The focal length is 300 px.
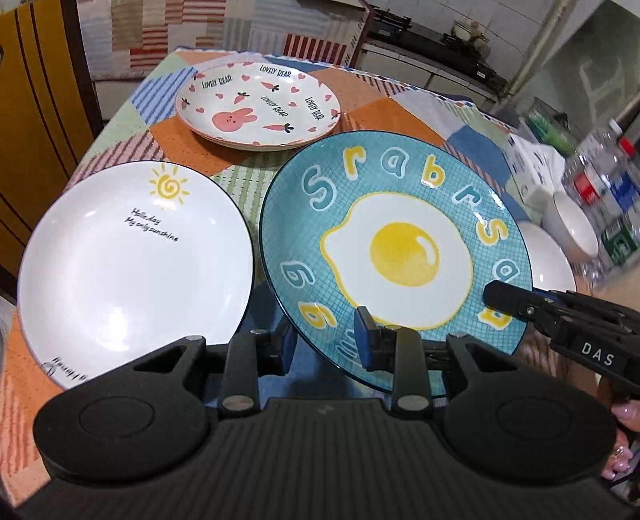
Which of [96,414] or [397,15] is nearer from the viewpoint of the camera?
[96,414]

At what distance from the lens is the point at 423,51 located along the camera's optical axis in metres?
1.072

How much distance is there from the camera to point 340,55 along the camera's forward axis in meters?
1.063

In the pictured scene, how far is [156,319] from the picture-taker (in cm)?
19.3

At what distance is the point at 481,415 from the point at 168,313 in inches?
8.32

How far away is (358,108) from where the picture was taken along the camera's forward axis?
409 millimetres

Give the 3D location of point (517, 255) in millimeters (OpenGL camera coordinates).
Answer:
(146, -6, -192)

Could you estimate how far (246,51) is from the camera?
1014mm

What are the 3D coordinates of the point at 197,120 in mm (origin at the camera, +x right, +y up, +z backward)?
(-144, 144, -296)

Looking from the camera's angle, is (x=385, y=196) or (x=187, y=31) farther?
(x=187, y=31)

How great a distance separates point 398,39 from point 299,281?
1.308 m

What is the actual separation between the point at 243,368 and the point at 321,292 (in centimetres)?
9.6

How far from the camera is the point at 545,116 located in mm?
433

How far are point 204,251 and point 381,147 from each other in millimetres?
162

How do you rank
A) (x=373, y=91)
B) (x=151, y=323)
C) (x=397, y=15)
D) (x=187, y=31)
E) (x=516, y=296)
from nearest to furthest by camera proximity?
(x=516, y=296)
(x=151, y=323)
(x=373, y=91)
(x=187, y=31)
(x=397, y=15)

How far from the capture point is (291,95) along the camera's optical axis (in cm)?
37.1

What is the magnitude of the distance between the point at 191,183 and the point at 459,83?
4.526ft

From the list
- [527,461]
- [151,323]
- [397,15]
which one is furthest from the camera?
[397,15]

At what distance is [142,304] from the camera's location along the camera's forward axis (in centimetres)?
19.5

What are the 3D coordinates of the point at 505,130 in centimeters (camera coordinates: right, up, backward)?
(40.7, 26.2, -54.3)

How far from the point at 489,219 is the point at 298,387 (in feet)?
0.632

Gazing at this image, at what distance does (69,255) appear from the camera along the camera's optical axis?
18.2 cm

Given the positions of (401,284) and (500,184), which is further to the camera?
(500,184)
